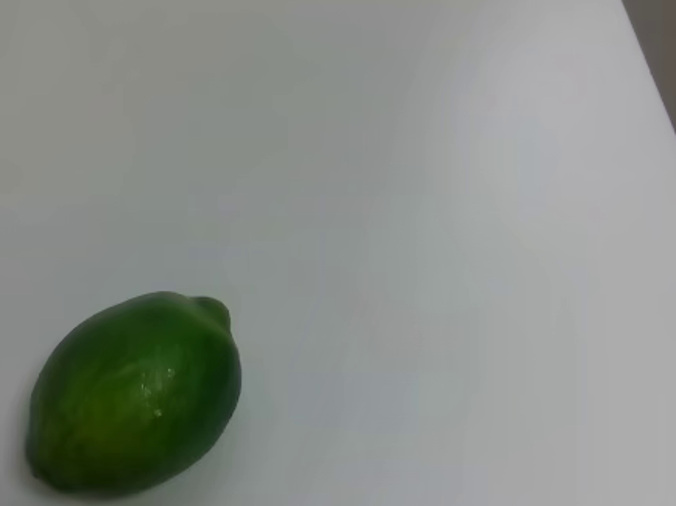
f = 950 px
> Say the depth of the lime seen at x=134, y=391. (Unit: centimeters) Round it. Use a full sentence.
In camera coordinates, the lime seen at x=134, y=391 has a depth of 33 cm.
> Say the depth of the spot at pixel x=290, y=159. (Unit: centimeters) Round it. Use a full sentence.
In camera coordinates, the spot at pixel x=290, y=159 has a depth of 47 cm.
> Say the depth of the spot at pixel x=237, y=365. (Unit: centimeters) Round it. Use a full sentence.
In camera coordinates, the spot at pixel x=237, y=365 has a depth of 37 cm.
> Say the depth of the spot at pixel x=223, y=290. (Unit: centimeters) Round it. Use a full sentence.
In camera coordinates, the spot at pixel x=223, y=290 has a depth of 43 cm.
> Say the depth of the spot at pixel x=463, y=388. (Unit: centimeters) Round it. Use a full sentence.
In camera coordinates, the spot at pixel x=463, y=388 has a depth of 41 cm.
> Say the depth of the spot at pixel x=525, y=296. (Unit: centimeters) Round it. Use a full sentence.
In camera coordinates, the spot at pixel x=525, y=296 has a depth of 43 cm.
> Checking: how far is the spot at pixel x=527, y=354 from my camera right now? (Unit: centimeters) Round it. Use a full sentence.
The estimated depth of the spot at pixel x=527, y=354 from the camera is 42 cm.
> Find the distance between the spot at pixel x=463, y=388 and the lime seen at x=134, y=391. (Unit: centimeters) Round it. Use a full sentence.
A straight line from the spot at pixel x=463, y=388 to the lime seen at x=134, y=391 would be 15 cm long.
